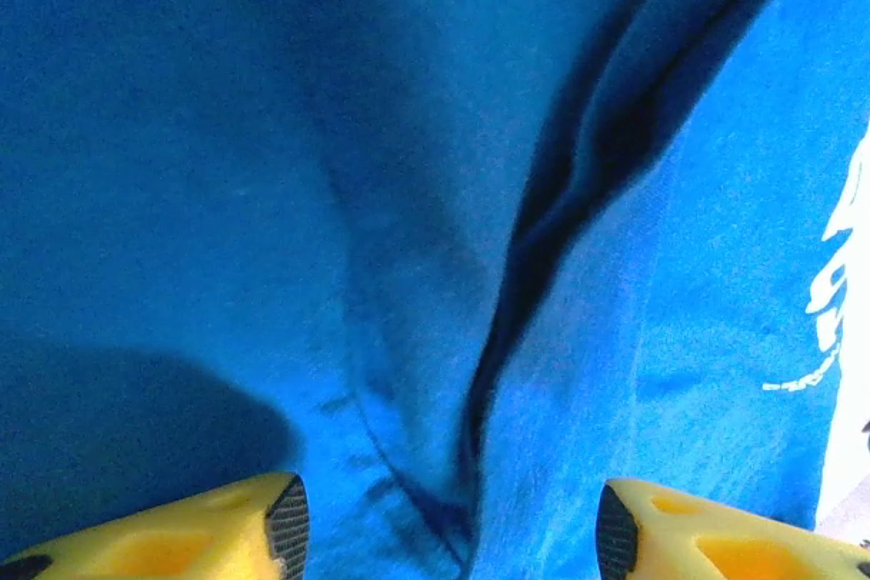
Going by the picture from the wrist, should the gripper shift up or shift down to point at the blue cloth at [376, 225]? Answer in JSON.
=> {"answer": "up"}
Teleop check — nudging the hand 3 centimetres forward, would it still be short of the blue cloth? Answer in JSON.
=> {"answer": false}
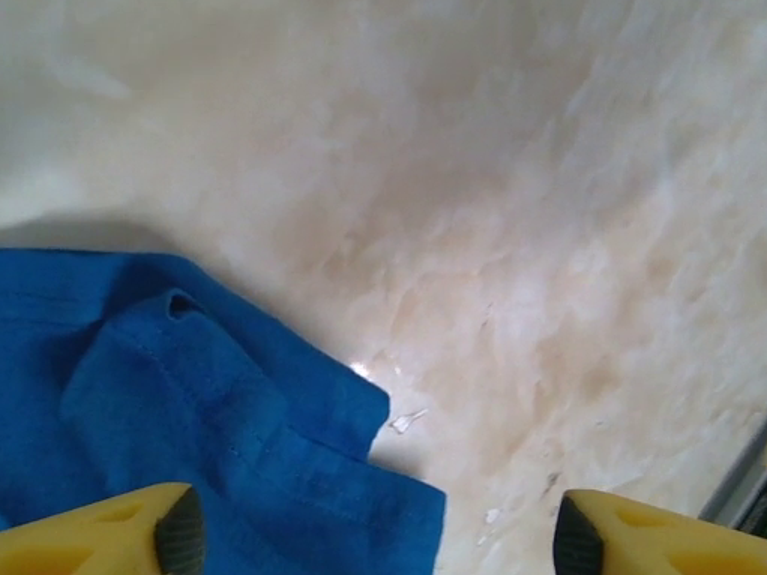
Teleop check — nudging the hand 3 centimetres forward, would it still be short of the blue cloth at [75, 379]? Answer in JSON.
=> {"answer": true}
